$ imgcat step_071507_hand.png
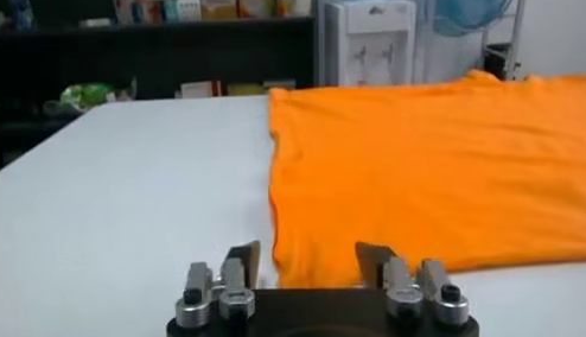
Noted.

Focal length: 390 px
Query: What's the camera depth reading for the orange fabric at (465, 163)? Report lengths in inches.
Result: Roughly 14.5 inches.
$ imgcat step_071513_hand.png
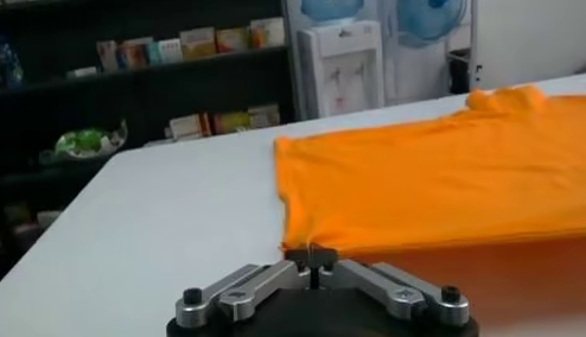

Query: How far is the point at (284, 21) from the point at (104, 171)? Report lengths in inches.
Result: Roughly 46.4 inches.
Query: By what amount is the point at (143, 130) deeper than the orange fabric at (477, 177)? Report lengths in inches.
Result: Roughly 58.9 inches.
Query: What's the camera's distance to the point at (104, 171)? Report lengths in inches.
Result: Roughly 25.1 inches.
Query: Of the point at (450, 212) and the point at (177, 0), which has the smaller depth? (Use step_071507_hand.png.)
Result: The point at (450, 212).
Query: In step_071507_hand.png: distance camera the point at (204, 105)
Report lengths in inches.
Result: Roughly 23.4 inches.
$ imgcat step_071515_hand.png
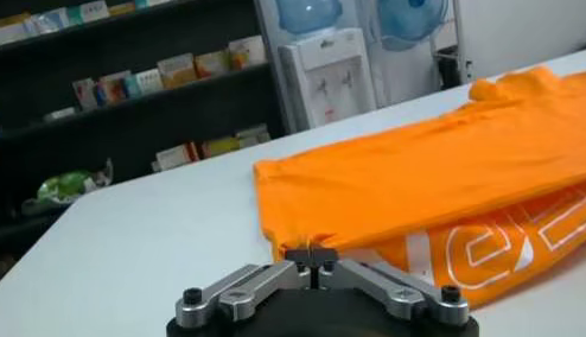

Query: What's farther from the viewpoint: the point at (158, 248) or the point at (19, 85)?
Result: The point at (19, 85).
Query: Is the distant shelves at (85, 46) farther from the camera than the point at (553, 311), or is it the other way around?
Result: The distant shelves at (85, 46).
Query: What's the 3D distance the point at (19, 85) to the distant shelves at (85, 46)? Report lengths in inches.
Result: Roughly 13.1 inches.
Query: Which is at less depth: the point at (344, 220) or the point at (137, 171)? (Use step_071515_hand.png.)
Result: The point at (344, 220).
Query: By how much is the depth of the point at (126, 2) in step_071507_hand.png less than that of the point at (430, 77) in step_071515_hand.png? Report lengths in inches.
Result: 13.4 inches.
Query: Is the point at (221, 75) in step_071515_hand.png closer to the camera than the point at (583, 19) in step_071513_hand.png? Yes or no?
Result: Yes.
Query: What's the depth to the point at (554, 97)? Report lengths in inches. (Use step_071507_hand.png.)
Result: Roughly 20.9 inches.
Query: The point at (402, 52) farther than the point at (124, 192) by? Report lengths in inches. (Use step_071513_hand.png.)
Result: Roughly 56.0 inches.
